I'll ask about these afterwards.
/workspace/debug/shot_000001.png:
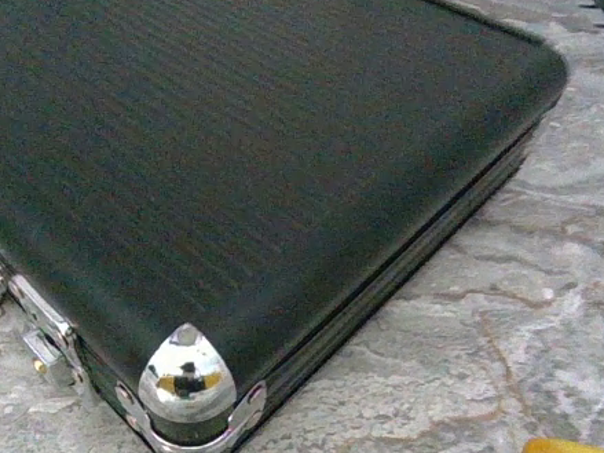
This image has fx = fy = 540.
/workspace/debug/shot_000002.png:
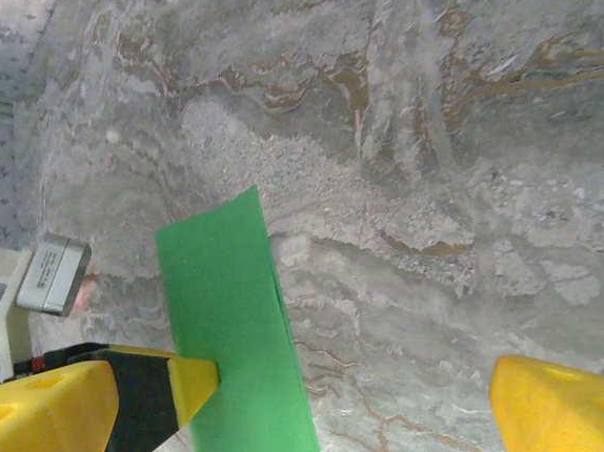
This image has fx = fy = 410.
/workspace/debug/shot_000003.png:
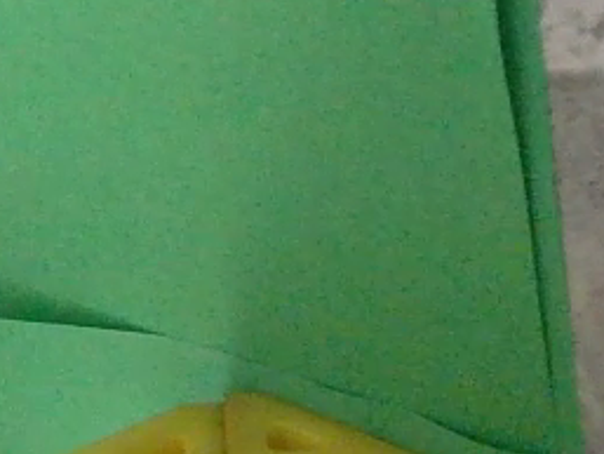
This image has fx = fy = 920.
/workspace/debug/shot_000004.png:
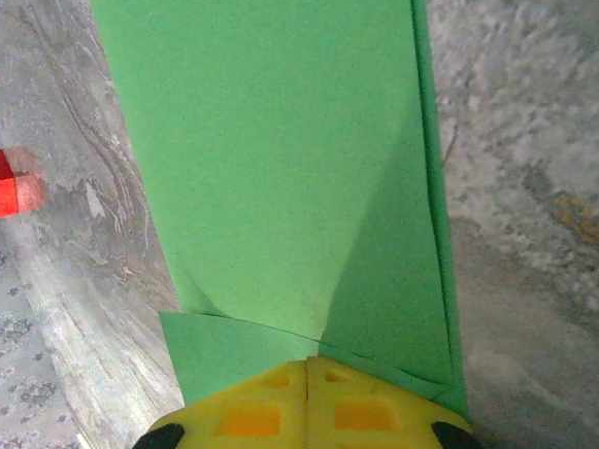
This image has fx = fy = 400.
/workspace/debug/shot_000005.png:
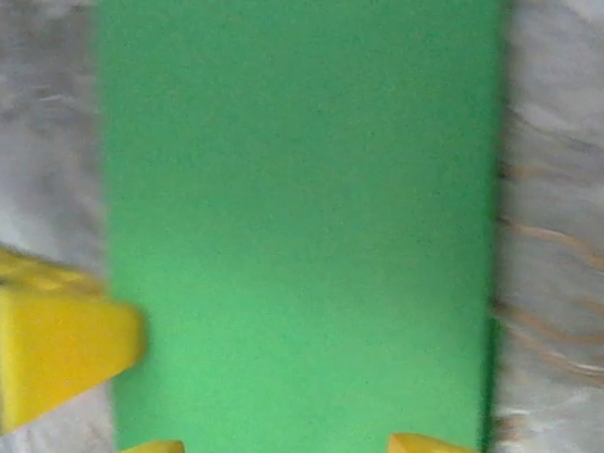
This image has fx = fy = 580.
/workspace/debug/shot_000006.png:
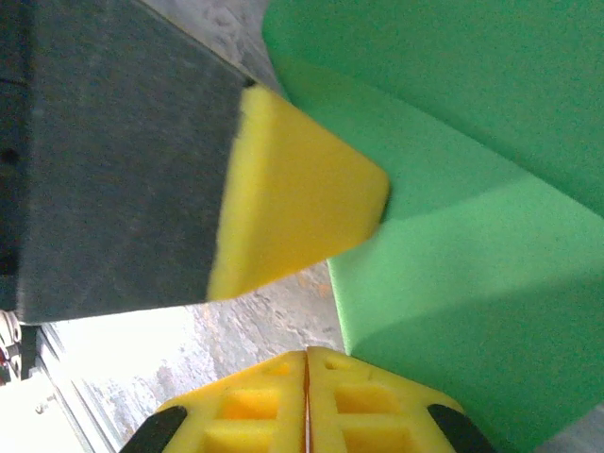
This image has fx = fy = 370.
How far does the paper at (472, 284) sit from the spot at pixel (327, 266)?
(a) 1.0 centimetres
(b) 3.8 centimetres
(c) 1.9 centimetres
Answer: (b)
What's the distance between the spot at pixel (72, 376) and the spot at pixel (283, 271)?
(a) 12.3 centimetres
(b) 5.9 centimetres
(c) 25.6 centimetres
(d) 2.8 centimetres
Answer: (c)
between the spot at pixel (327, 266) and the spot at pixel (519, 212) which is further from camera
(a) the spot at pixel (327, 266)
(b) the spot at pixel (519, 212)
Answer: (a)
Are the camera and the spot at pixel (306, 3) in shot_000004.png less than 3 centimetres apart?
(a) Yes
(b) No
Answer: (b)
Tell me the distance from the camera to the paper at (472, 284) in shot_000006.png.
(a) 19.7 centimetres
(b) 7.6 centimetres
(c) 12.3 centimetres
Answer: (b)
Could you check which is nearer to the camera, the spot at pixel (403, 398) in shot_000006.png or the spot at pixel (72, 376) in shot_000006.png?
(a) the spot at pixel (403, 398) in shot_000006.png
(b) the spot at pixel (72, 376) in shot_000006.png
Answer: (a)
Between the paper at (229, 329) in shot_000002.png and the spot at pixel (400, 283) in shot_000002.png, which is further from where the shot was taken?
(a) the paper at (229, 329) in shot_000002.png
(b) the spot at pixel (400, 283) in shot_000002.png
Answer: (a)
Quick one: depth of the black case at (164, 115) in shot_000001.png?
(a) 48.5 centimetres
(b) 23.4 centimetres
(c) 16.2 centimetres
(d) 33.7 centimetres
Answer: (c)
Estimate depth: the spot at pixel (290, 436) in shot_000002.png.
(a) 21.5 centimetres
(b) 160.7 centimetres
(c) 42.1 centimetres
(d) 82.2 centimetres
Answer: (a)
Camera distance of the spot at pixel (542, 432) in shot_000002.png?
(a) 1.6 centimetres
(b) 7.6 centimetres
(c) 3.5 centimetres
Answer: (b)
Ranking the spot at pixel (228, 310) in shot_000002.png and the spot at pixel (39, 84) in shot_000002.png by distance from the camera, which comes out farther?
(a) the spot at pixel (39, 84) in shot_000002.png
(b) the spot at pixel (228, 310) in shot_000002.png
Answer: (a)
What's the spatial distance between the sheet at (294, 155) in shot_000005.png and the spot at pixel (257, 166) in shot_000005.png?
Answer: 1.0 centimetres
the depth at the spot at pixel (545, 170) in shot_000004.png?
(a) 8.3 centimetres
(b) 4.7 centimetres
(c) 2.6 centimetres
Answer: (b)
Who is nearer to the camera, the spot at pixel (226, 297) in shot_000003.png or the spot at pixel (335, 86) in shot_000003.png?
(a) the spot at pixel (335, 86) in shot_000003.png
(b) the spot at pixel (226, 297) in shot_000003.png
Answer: (a)
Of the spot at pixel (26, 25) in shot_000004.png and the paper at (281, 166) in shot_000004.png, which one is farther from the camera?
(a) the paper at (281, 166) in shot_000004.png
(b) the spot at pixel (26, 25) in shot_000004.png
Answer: (b)
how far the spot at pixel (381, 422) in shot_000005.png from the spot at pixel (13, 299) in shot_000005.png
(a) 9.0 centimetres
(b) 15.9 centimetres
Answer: (a)
